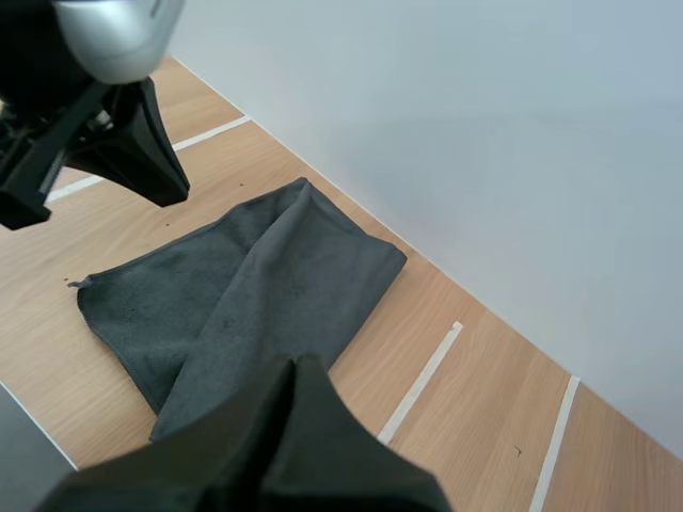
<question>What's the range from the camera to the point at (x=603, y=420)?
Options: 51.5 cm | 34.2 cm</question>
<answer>51.5 cm</answer>
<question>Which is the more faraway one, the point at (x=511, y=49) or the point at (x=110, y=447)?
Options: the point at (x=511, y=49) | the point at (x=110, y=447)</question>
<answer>the point at (x=511, y=49)</answer>
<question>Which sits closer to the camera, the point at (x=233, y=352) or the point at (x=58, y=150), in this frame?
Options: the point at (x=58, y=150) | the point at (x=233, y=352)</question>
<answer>the point at (x=58, y=150)</answer>
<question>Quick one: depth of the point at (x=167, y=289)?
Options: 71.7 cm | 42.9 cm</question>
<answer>42.9 cm</answer>
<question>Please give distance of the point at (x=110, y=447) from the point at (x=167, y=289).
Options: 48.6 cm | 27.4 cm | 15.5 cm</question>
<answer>15.5 cm</answer>
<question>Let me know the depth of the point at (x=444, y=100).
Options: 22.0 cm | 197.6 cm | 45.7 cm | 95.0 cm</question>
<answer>45.7 cm</answer>
